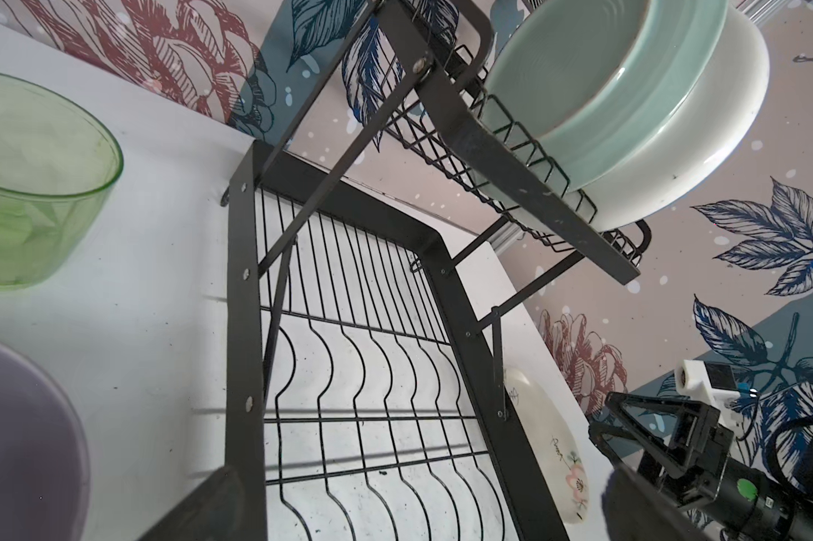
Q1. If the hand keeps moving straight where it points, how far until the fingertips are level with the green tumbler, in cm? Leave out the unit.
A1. 17

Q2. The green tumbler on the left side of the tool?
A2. Yes

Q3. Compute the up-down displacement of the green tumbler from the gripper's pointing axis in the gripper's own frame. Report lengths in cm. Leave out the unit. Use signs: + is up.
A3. 4

